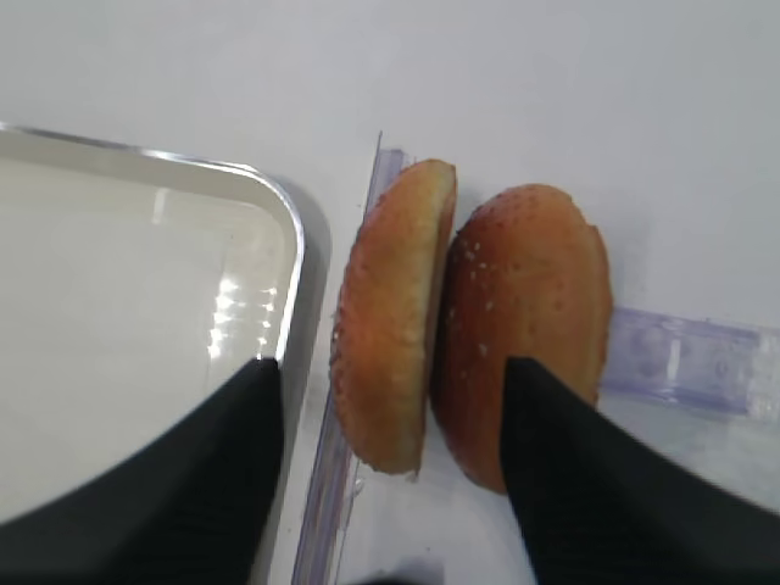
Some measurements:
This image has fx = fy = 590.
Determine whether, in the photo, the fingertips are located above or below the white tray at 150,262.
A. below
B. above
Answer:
A.
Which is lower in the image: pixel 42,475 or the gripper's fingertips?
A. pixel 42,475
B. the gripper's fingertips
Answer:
A.
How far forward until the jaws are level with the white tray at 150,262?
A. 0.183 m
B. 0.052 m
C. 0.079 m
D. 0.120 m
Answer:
D.
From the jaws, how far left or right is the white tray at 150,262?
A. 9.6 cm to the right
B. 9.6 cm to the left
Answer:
B.
